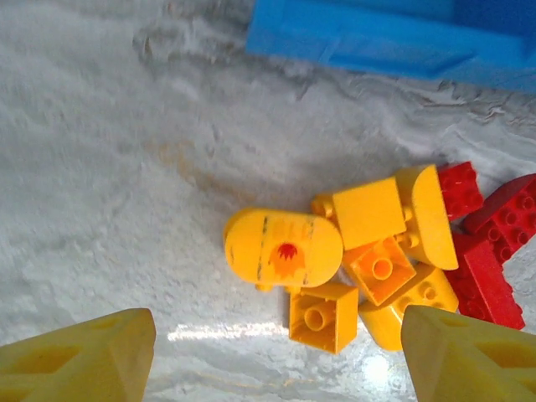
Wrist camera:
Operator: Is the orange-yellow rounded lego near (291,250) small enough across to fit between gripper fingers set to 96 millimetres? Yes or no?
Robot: yes
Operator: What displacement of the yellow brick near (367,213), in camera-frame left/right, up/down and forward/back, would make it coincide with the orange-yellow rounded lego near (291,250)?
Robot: left by 42 millimetres; down by 19 millimetres; back by 8 millimetres
